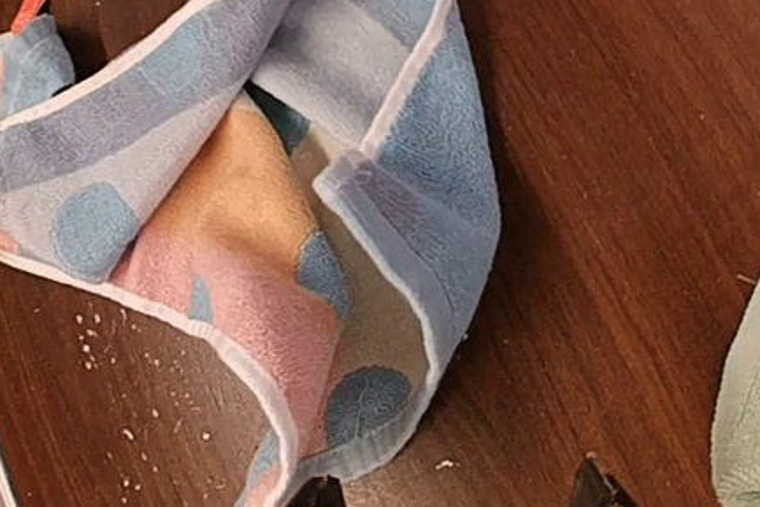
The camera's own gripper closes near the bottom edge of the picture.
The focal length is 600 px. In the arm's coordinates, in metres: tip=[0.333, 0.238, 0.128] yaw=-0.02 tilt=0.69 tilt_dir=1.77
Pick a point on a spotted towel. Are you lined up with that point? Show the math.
Spotted towel: at (271, 178)
Going straight down, the gripper lands at: (514, 420)
Offset right in the image ≈ -0.086 m
Offset up in the image ≈ 0.089 m
Image right, in the arm's axes = (cos(yaw), sin(yaw)) = (cos(-0.02), sin(-0.02)) = (1.000, -0.020)
Image up, in the arm's axes = (-sin(yaw), cos(yaw)) = (0.020, 1.000)
Move = offset right × image right + offset up × image up = -0.086 × (1.000, -0.020) + 0.089 × (0.020, 1.000) = (-0.084, 0.091) m
New position = tip + move = (0.333, 0.238) + (-0.084, 0.091) = (0.249, 0.329) m
Length of the move = √((-0.084)² + 0.091²) = 0.124 m
Lined up (within 0.02 m)? 0.124 ≥ 0.02, so no
